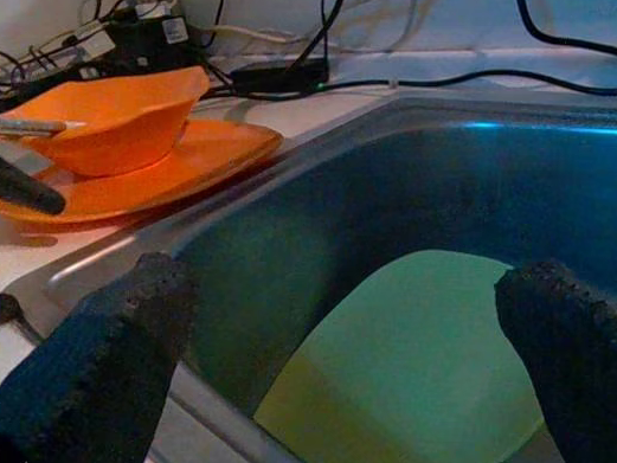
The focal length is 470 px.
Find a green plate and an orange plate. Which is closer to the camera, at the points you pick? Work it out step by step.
Green plate: pixel (403, 399), depth ~ 31.0 cm
Orange plate: pixel (213, 148), depth ~ 44.8 cm
Depths: 31.0 < 44.8
Closer: green plate
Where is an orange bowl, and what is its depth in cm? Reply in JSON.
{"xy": [132, 117], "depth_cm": 36.6}
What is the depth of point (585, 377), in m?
0.08
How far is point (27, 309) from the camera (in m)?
0.26
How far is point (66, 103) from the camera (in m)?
0.46
